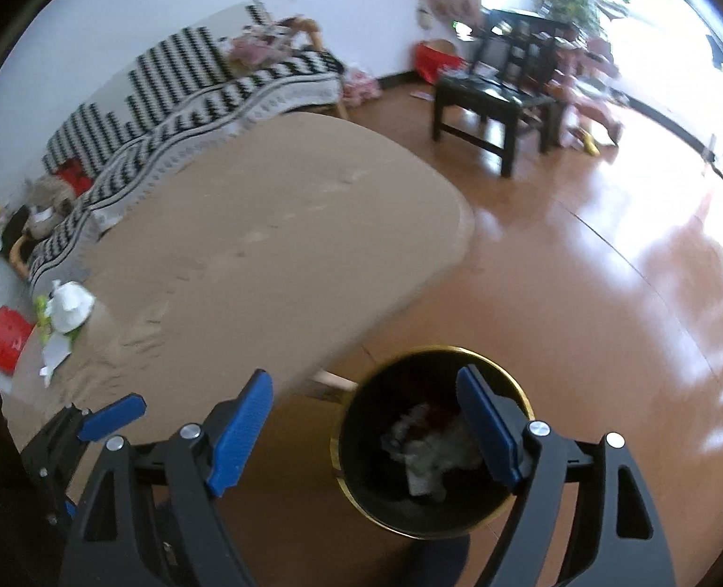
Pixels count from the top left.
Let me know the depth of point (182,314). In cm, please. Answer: 23.0 cm.
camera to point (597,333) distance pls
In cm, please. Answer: 55.0 cm.
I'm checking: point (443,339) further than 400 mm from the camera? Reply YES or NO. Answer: YES.
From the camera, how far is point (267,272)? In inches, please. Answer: 9.2 in.
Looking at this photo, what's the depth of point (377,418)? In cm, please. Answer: 46.4 cm.
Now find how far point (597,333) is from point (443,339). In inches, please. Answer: 16.7 in.
